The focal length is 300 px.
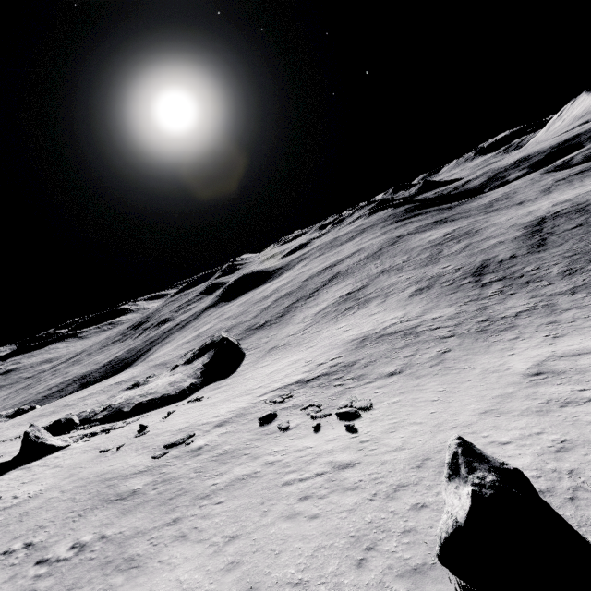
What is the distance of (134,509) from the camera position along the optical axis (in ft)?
43.9

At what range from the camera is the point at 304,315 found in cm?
6034

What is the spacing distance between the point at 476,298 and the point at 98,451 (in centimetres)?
3711

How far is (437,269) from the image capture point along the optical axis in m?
46.3

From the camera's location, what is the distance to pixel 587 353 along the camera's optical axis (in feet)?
53.3

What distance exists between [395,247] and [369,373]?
60.3m

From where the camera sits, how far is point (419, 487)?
970 cm

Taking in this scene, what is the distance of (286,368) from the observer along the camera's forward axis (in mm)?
31125

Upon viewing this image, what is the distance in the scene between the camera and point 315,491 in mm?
10898

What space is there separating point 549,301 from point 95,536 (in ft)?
112

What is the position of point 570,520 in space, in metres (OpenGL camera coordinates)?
(6.84, -5.60, -7.36)

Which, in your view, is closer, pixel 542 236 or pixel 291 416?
pixel 291 416

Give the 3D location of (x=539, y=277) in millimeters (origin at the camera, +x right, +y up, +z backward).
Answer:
(25262, 1862, -30562)

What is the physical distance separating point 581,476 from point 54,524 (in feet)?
69.8

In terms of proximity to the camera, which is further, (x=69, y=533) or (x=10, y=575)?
(x=69, y=533)

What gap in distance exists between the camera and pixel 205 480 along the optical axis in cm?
1400

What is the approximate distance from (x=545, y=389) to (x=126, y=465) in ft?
77.4

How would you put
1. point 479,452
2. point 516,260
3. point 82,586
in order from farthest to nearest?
point 516,260
point 82,586
point 479,452

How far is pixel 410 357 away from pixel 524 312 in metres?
10.9

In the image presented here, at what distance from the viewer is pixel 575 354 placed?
16.5 m

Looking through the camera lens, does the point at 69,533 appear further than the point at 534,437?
Yes

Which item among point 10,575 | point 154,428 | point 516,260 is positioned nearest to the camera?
point 10,575

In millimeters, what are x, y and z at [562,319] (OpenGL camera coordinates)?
(19338, -1770, -21375)
